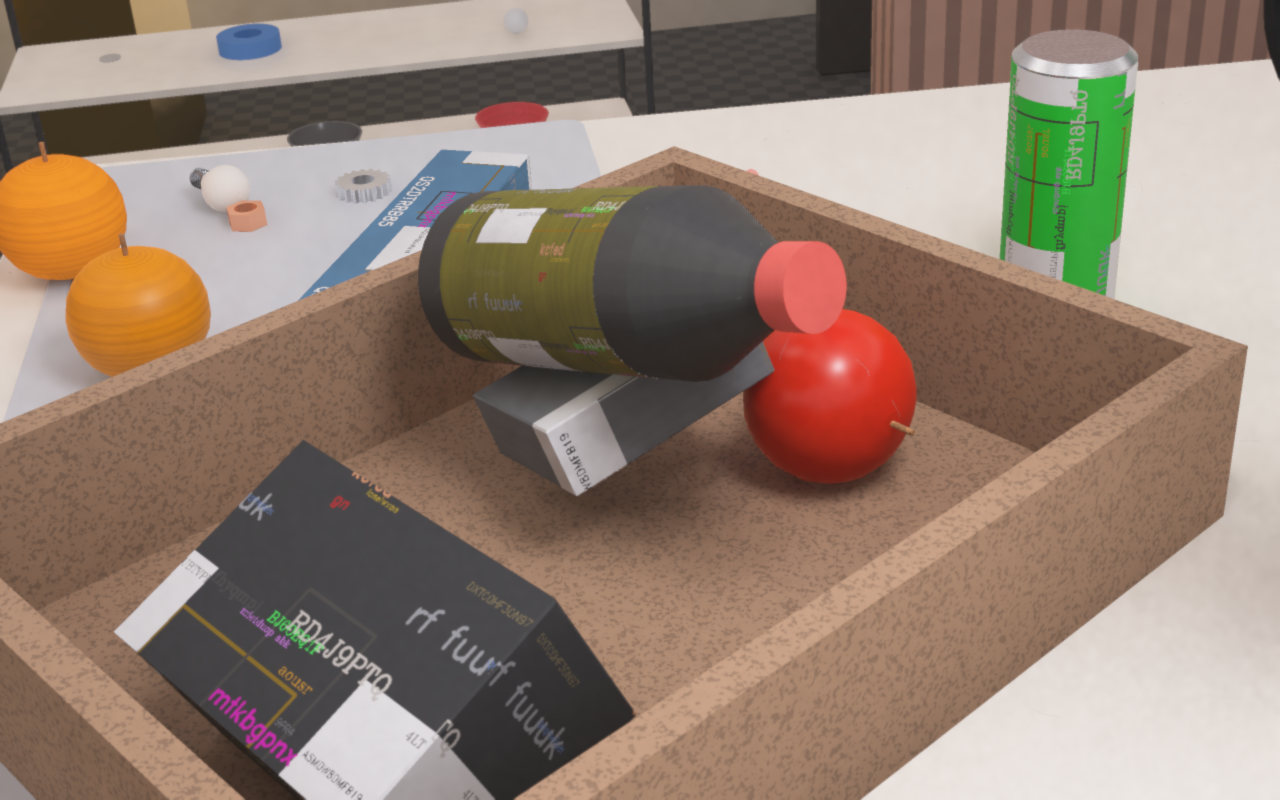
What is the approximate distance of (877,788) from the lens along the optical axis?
549 mm

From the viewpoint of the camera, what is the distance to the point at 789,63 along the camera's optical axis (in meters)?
3.117

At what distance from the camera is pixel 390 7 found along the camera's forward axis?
3.201 metres

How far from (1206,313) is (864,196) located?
0.685ft

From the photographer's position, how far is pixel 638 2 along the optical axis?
3280 mm

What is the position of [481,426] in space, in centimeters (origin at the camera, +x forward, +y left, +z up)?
(74.9, 6.9, -1.1)

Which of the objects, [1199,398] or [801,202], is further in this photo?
[801,202]

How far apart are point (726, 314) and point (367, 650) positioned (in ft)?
0.543

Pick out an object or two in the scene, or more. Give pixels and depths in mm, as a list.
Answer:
- box [372, 648]: 495 mm
- nut [246, 216]: 936 mm

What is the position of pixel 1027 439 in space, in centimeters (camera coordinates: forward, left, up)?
(70.9, -15.9, -1.6)

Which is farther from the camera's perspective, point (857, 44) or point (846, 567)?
point (857, 44)

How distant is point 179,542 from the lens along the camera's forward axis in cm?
68.3

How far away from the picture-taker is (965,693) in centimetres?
57.0

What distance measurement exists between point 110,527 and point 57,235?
0.258 meters

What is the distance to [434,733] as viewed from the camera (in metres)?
0.468

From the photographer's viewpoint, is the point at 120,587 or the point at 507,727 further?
the point at 120,587

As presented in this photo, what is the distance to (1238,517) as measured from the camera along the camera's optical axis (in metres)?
0.667

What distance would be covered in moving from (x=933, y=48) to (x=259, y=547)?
183.8cm
